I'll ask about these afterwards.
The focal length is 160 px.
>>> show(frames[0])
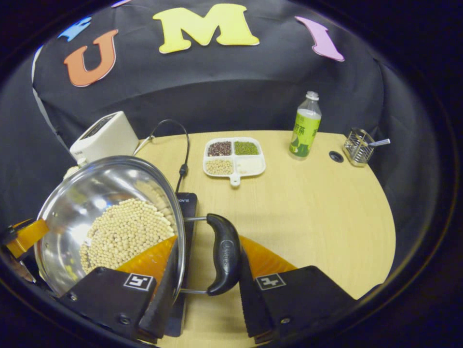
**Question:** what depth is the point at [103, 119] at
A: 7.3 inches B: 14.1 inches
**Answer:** B: 14.1 inches

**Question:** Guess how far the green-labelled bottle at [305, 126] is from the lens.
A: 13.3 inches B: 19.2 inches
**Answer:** A: 13.3 inches

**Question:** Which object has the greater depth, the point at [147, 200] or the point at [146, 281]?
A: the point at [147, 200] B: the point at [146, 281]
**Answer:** A: the point at [147, 200]

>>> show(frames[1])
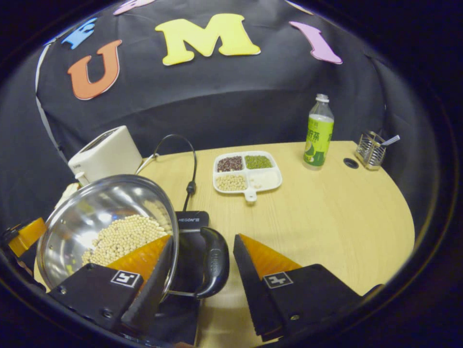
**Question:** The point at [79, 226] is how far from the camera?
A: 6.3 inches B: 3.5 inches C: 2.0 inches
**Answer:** A: 6.3 inches

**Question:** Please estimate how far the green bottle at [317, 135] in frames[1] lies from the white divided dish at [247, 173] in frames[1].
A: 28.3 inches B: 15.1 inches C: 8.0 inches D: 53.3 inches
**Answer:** C: 8.0 inches

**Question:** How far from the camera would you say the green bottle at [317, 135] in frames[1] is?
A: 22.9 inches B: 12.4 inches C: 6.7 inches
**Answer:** B: 12.4 inches

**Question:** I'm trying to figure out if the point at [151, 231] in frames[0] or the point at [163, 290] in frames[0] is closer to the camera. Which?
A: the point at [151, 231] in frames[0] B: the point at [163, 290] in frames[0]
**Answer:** B: the point at [163, 290] in frames[0]

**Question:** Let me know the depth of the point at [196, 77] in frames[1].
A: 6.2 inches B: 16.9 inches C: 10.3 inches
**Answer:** B: 16.9 inches

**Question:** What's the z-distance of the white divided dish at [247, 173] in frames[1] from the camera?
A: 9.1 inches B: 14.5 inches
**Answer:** B: 14.5 inches

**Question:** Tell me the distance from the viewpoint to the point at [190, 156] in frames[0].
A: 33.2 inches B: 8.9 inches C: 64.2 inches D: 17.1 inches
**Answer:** D: 17.1 inches

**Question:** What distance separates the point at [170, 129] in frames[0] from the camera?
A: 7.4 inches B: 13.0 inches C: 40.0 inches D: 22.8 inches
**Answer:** D: 22.8 inches

